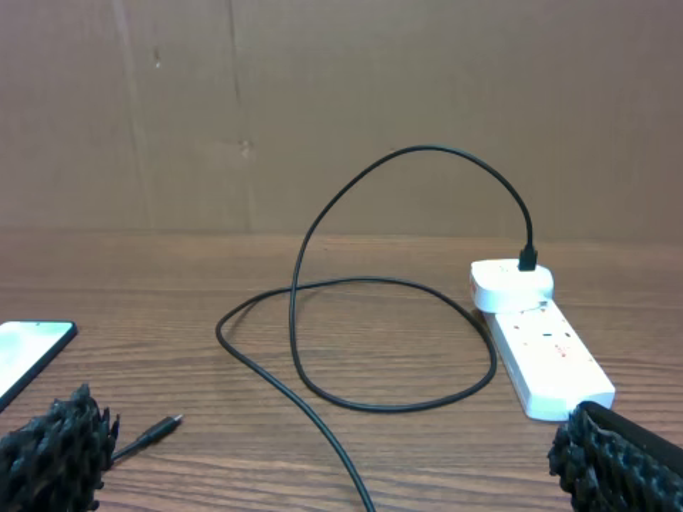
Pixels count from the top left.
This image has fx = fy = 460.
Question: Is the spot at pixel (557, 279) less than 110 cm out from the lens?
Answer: Yes.

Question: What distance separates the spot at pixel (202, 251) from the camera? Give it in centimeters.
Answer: 59.3 cm or so.

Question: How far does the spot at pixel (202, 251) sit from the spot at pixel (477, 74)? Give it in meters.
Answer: Estimated: 0.396 m.

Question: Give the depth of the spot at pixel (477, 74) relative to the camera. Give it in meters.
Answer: The depth is 0.529 m.

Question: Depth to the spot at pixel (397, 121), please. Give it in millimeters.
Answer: Estimated at 561 mm.

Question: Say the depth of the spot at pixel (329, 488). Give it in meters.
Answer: Its depth is about 0.286 m.

